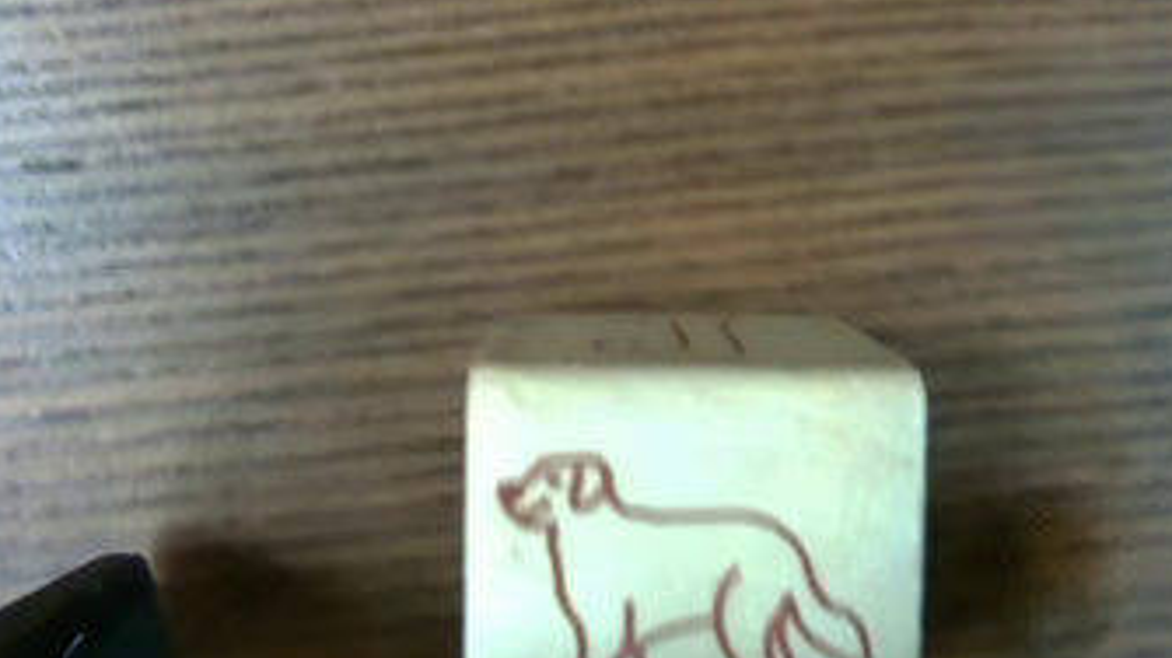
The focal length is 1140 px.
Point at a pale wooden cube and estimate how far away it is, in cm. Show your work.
Location: (697, 442)
Edges: (467, 563), (921, 563)
Size in the image = 921 - 467 = 454 px
Actual size ≈ 3.0 cm
Distance = focal length · actual size / size in the image = 1140 · 3.0 / 454 = 7.5 cm
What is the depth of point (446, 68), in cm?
10.1
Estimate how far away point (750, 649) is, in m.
0.075
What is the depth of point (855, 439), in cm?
7.6
